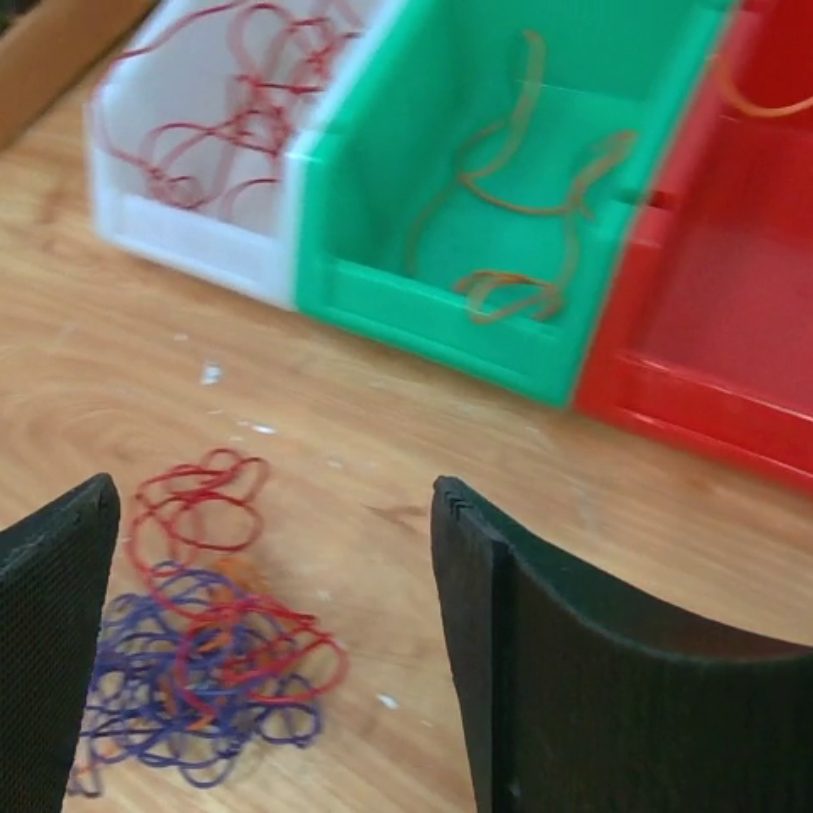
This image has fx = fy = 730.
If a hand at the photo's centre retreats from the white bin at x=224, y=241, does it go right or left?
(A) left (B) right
B

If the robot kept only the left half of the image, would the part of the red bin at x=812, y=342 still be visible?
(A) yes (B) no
B

